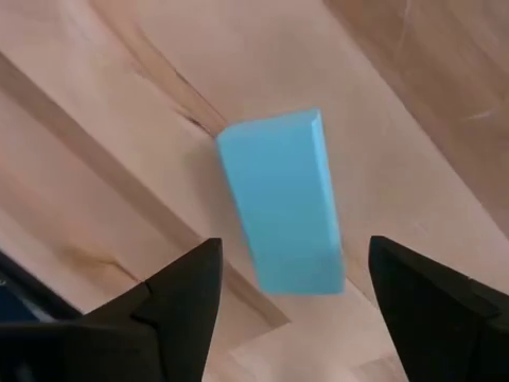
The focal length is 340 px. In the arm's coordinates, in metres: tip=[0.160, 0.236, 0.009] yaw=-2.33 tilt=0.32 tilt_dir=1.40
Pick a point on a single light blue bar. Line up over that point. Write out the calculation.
Single light blue bar: at (282, 202)
Spot straight below the gripper: (302, 242)
Offset right in the image ≈ -0.007 m
Offset up in the image ≈ 0.014 m
Image right, in the arm's axes = (cos(yaw), sin(yaw)) = (cos(-2.33), sin(-2.33)) = (-0.688, -0.725)
Image up, in the arm's axes = (-sin(yaw), cos(yaw)) = (0.725, -0.688)
Move = offset right × image right + offset up × image up = -0.007 × (-0.688, -0.725) + 0.014 × (0.725, -0.688) = (0.015, -0.005) m
New position = tip + move = (0.160, 0.236) + (0.015, -0.005) = (0.175, 0.231) m
Length of the move = √(0.015² + (-0.005)²) = 0.016 m
Lined up before moving (within 0.02 m)? 0.016 < 0.02, so yes
